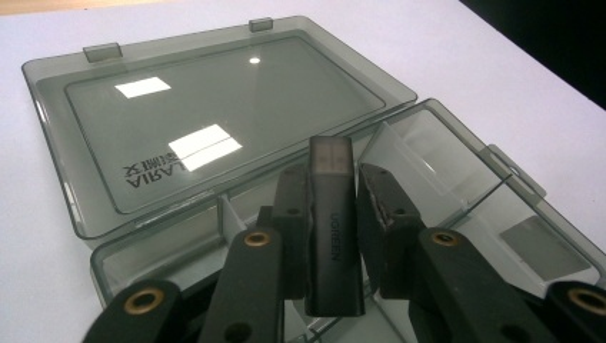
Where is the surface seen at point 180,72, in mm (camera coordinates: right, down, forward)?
(-85, -69, 215)

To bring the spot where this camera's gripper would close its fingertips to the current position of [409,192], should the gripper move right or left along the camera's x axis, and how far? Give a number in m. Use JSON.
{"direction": "right", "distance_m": 0.050}

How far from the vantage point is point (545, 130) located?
0.919 feet

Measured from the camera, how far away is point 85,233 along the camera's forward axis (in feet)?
0.47

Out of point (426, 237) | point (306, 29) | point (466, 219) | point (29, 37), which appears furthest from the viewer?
point (306, 29)

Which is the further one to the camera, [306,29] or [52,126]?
[306,29]

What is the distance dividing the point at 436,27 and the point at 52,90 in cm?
35.5

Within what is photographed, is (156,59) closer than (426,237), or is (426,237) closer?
(426,237)

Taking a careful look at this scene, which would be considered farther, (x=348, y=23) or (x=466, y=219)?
(x=348, y=23)

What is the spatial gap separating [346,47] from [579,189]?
0.730ft

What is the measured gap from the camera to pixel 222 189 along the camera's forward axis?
12.7 centimetres

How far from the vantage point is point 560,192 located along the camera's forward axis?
0.782 ft

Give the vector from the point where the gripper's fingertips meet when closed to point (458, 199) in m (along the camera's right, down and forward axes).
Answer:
(0.067, 0.006, 0.039)

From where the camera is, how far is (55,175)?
0.515ft

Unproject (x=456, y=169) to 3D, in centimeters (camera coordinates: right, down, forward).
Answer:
(9.7, -0.1, 19.6)

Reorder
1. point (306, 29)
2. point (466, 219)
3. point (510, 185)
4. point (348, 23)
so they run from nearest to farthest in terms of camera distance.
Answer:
point (466, 219), point (510, 185), point (306, 29), point (348, 23)

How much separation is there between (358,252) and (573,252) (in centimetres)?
15.1

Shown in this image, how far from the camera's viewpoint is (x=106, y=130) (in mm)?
177

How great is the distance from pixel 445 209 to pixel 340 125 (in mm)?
91

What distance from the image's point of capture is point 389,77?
0.24 metres

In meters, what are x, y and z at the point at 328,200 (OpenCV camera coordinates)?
(0.007, 0.009, 0.094)

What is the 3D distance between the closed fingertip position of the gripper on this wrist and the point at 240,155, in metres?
0.09

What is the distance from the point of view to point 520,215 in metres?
0.18

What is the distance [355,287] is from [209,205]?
0.07 meters

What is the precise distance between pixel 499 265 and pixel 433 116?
0.313ft

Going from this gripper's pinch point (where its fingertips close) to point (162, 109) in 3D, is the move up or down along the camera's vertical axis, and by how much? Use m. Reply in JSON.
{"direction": "up", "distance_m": 0.047}

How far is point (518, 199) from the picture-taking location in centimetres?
17.7
